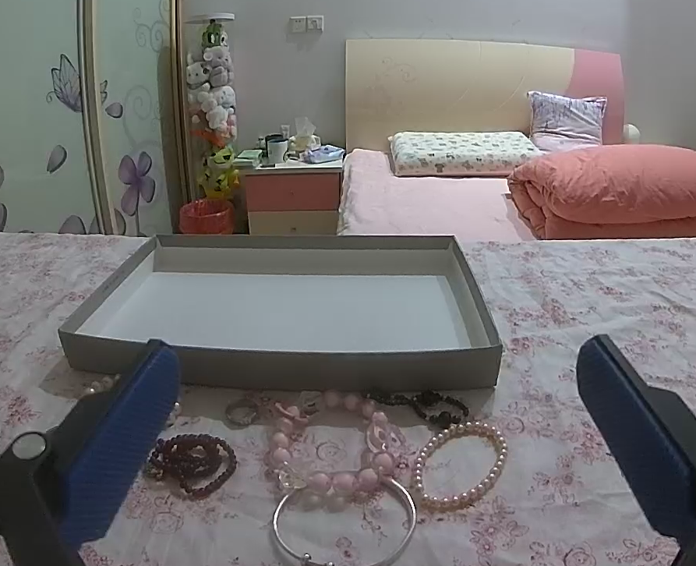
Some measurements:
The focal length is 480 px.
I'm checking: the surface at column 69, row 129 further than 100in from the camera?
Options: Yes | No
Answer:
No
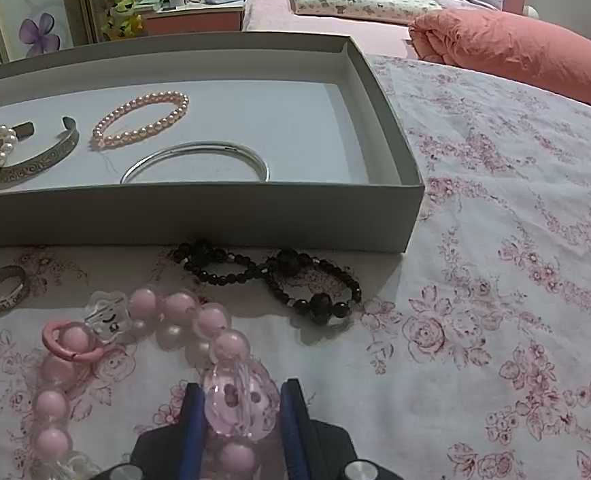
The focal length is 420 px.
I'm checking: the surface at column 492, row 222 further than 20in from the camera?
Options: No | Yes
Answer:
No
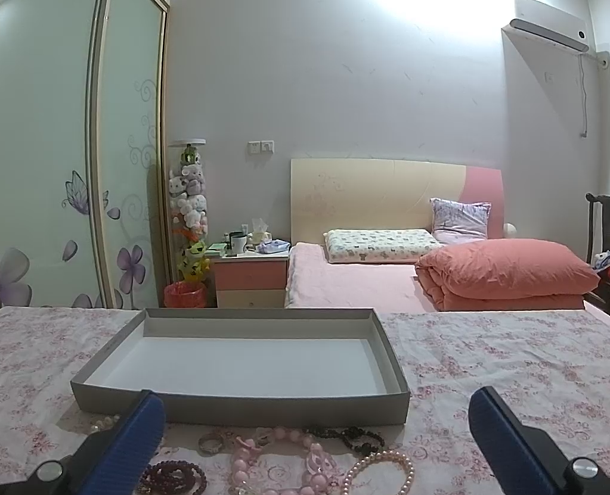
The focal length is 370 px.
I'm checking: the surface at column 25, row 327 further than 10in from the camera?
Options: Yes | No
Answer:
Yes
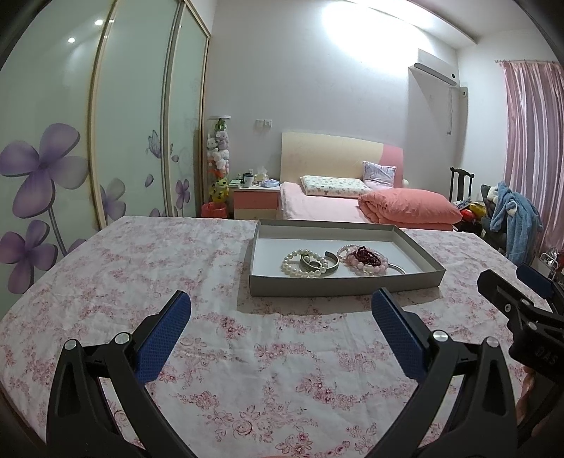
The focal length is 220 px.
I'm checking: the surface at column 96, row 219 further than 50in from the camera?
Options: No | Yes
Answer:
No
